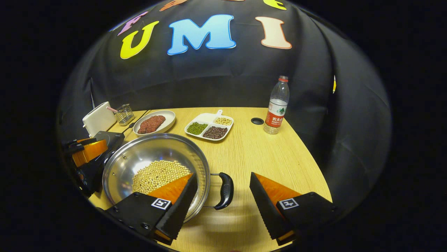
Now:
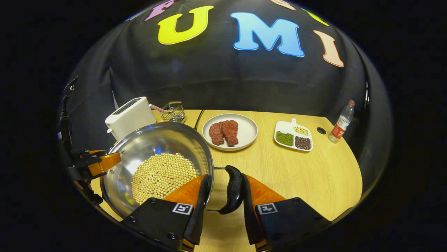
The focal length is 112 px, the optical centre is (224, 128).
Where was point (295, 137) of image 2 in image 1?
[210, 127]
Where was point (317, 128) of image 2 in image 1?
[253, 119]
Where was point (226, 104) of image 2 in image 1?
[167, 103]
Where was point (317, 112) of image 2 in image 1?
[260, 103]
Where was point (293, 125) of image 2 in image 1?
[217, 116]
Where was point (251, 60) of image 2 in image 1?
[183, 62]
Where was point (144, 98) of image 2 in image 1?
[107, 102]
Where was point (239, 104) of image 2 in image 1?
[176, 102]
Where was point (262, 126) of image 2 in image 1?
[186, 119]
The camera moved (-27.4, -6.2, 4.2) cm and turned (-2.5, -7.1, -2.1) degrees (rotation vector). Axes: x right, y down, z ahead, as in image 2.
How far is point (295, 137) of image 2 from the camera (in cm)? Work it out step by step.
In image 1: (210, 127)
Lens distortion: too large to triangulate
Depth by eye: about 37.2 cm
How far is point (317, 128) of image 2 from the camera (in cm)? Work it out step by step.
In image 1: (253, 119)
Lens distortion: too large to triangulate
Depth by eye: about 41.9 cm
